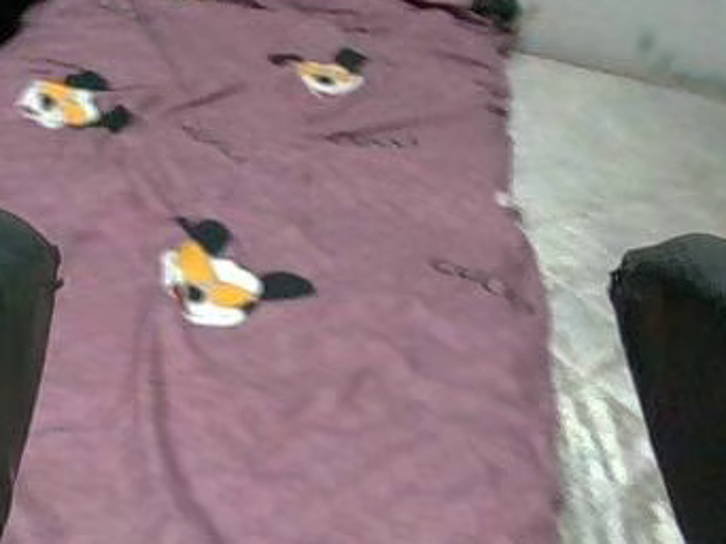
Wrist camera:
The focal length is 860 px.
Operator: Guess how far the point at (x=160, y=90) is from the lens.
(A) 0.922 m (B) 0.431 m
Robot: (A)
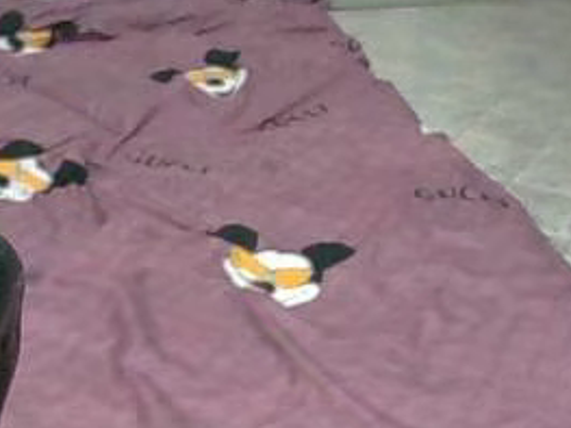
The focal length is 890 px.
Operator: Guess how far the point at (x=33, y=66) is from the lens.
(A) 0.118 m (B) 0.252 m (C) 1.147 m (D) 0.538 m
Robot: (C)
